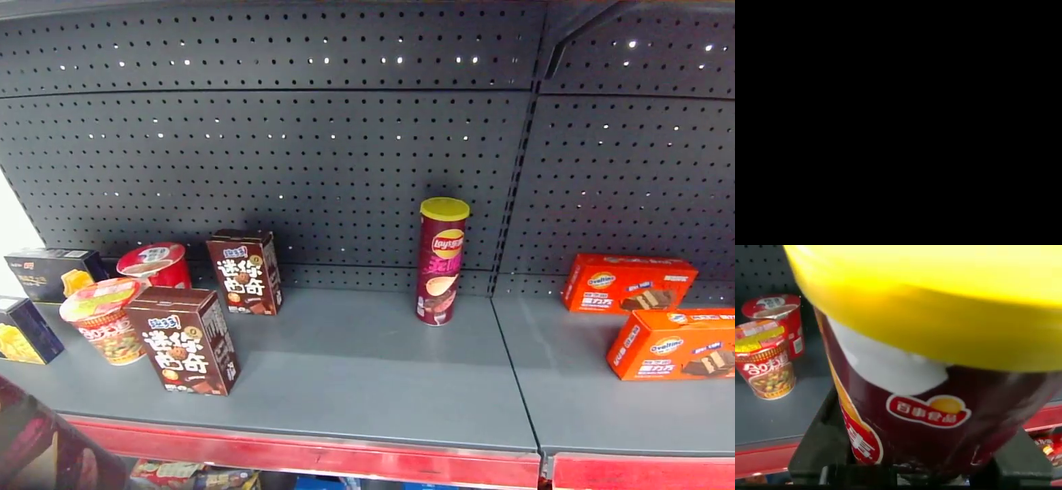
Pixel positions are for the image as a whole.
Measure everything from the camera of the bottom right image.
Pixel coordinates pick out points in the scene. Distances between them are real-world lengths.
Prompt: Work out how far the spot at (820, 374) is from the spot at (797, 383).
Response: It comes to 1.7 in.

Prompt: Could you estimate how far the spot at (820, 374) is from the camera?
Response: Around 16.2 in.

Prompt: Is the spot at (953, 383) more remote from the camera than the spot at (750, 295)?
Response: nope

Prompt: Find out if the spot at (1055, 410) is farther than 7.6 in from the camera
Response: yep

